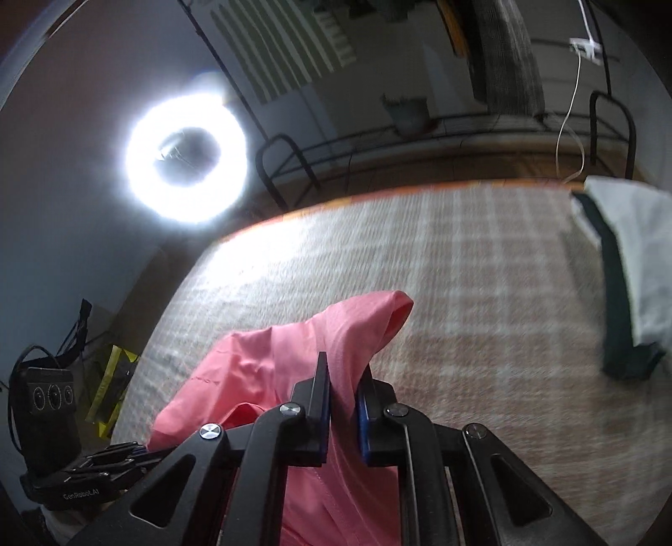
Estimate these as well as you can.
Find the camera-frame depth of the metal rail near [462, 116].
0.719 metres
